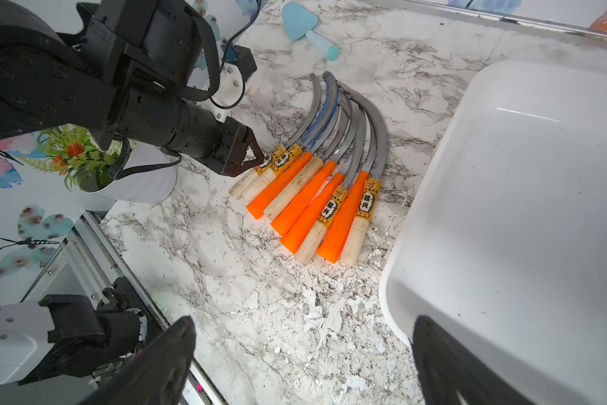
Prompt: From the fingertips, how far forward (along the gripper axis) is the potted plant in cm? Reply in plain English.
Response: The approach depth from the fingertips to the potted plant is about 24.1 centimetres.

Prompt: From the fingertips, how far forward (along the gripper axis) is the orange-handled sickle located at (297, 234) in cm? Reply in plain English.
Response: The approach depth from the fingertips to the orange-handled sickle located at (297, 234) is about 23.4 centimetres.

Prompt: From the fingertips, how far forward (along the gripper axis) is the white flower pot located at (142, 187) in cm? Reply in plain English.
Response: The approach depth from the fingertips to the white flower pot is about 31.0 centimetres.

Prompt: In which direction and by how much should the end effector translate sideways to align with the potted plant in cm? Reply in plain English.
Response: The side-to-side move that centers the gripper on the potted plant is 30.9 centimetres left.

